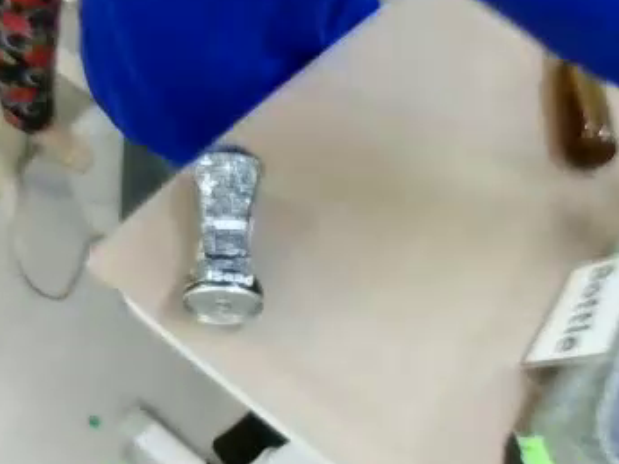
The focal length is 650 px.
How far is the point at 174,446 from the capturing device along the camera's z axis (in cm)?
115.5

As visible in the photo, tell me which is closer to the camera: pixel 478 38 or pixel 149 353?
pixel 478 38

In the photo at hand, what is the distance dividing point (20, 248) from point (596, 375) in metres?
1.188

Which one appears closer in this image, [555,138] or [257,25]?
[257,25]

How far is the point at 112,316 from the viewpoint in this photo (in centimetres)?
126.5

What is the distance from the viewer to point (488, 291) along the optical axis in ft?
1.614

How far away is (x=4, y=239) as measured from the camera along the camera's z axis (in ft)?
4.169

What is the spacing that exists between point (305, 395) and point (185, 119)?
0.298 meters

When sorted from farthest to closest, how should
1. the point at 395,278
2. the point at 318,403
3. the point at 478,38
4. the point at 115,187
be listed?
the point at 115,187 > the point at 478,38 > the point at 395,278 > the point at 318,403

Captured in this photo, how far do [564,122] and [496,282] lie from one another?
19.8 cm

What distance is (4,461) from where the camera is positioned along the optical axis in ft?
3.486

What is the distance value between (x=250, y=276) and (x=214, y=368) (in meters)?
0.066

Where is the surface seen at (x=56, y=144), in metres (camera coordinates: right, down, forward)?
(-0.568, -0.207, 1.389)

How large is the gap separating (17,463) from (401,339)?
0.936 meters

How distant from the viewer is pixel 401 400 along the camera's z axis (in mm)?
427

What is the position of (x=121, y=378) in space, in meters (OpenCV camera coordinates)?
(-0.368, 0.283, 1.208)

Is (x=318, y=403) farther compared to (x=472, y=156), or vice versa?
(x=472, y=156)

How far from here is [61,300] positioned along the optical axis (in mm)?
1249

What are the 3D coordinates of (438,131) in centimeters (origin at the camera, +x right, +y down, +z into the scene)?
(11.3, -8.9, 56.0)

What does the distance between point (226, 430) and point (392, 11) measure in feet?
2.885

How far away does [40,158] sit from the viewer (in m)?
1.392

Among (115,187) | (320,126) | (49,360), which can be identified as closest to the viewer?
(320,126)

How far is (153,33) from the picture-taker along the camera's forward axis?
0.506 metres
